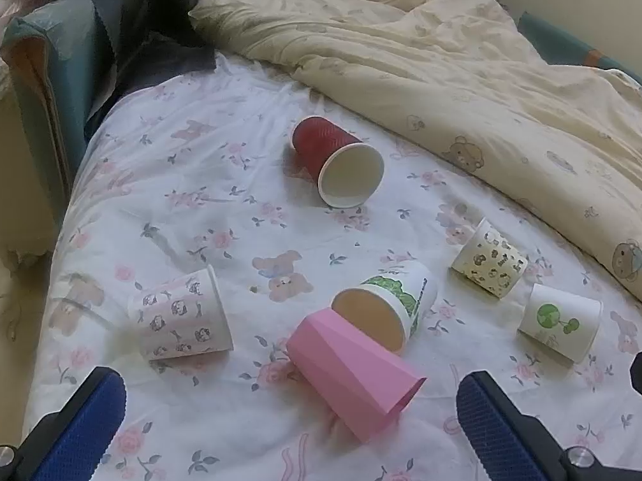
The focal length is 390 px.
Input: Edge to edge, how wide is the red cup at pixel (345, 169)?
a) 7.4 centimetres
b) 11.9 centimetres
Output: a
Input: Please tell me the depth of the red cup at pixel (345, 169) as seen from the camera.
a) 44.6 centimetres
b) 256.0 centimetres
c) 143.0 centimetres
d) 79.8 centimetres
Output: a
